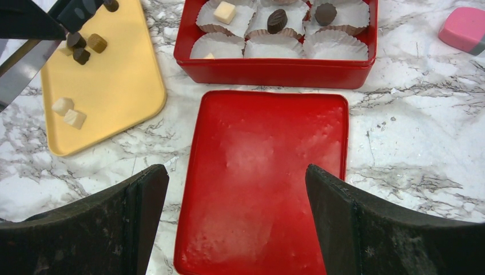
Is the red box @ column 274, row 73 left or right of the robot hand?
1: right
2: left
Answer: 1
Should the TCP slide left or right to align with the red lid @ column 262, row 183?
1: right
2: left
Answer: 1
